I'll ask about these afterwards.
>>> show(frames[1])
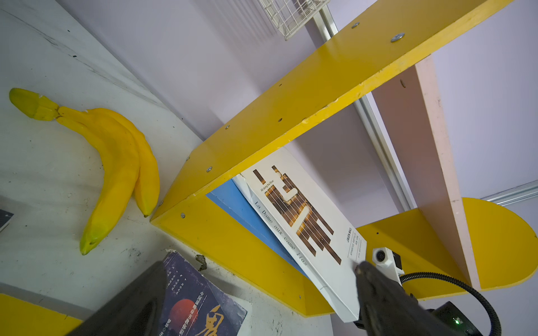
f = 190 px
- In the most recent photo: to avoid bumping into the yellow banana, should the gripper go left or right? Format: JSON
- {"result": "right"}
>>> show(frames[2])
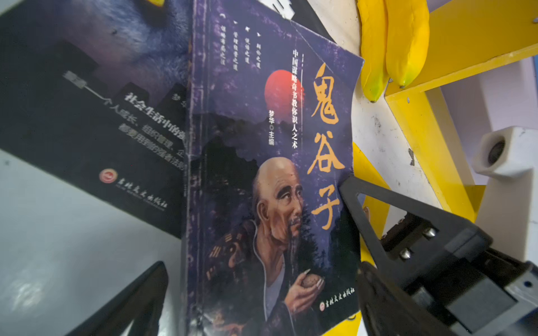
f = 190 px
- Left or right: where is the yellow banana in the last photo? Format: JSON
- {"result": "right"}
